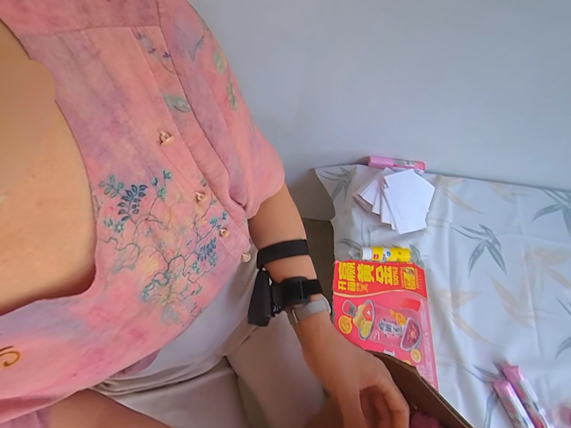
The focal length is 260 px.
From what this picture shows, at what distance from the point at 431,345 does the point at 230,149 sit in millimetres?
560

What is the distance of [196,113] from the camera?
0.649 ft

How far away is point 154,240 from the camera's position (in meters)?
0.213

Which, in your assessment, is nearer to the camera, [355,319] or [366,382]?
[366,382]

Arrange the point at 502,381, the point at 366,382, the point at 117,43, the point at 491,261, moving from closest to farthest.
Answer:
1. the point at 117,43
2. the point at 366,382
3. the point at 502,381
4. the point at 491,261

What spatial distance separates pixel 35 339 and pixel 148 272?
3.15 inches

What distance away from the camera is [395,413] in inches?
11.69

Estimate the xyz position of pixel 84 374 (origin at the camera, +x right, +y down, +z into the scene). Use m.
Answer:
(-0.168, 0.134, 0.218)

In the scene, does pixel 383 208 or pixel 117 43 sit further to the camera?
pixel 383 208

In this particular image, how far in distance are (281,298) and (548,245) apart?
2.205 feet

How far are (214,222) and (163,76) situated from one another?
13.0cm

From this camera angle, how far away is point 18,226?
14.6 centimetres

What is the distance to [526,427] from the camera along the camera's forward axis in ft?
1.501

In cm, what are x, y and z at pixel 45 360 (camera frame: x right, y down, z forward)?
(-17.8, 10.8, 19.3)

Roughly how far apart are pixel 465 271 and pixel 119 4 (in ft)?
2.321

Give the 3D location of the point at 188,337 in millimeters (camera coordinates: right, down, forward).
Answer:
(-132, 169, 356)

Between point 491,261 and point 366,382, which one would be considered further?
point 491,261

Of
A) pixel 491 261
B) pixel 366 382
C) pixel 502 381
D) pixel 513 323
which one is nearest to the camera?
pixel 366 382

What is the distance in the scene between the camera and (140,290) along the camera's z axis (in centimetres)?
23.6

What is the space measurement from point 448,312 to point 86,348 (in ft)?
2.019

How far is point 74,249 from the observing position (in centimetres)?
17.5

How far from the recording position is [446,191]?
0.650m

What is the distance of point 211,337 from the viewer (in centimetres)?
38.9
